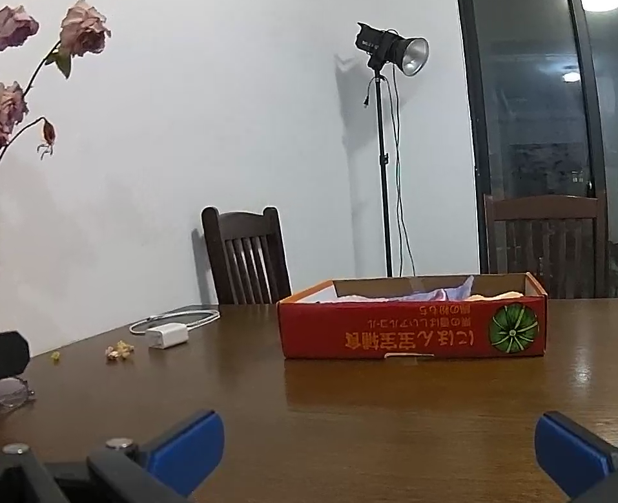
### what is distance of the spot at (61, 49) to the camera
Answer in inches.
About 22.5 inches

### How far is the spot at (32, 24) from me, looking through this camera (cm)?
About 46.3 centimeters

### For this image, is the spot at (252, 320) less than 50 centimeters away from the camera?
No

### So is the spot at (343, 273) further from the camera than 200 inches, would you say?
No

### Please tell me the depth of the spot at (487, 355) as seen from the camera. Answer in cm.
About 50.6 centimeters

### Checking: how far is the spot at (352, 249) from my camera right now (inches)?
About 89.5 inches

